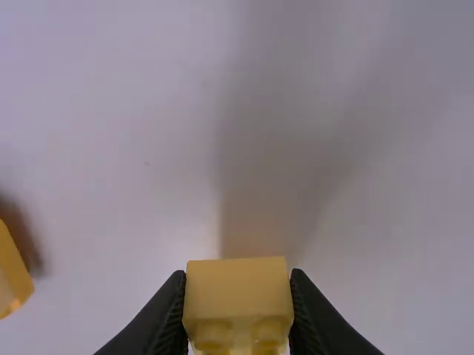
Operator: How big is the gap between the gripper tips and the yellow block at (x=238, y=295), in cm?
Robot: 1.0 cm
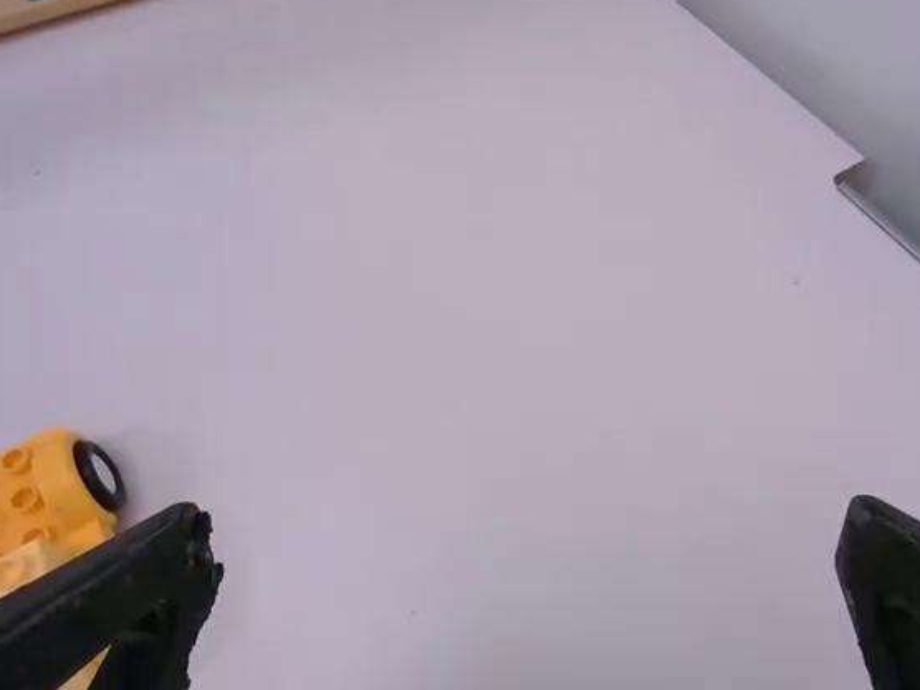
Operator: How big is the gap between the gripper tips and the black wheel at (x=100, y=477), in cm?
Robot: 20.6 cm
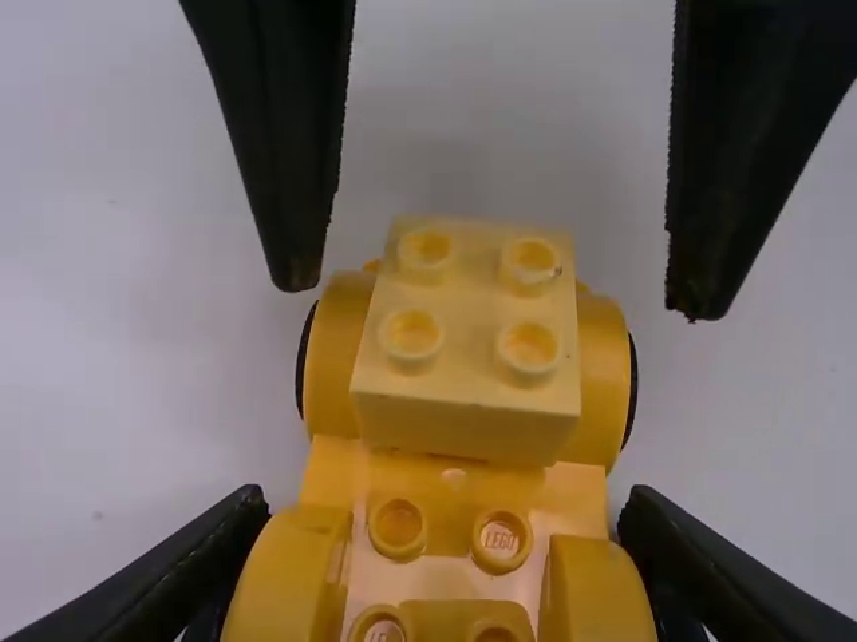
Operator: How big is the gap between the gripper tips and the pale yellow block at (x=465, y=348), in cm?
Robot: 3.6 cm
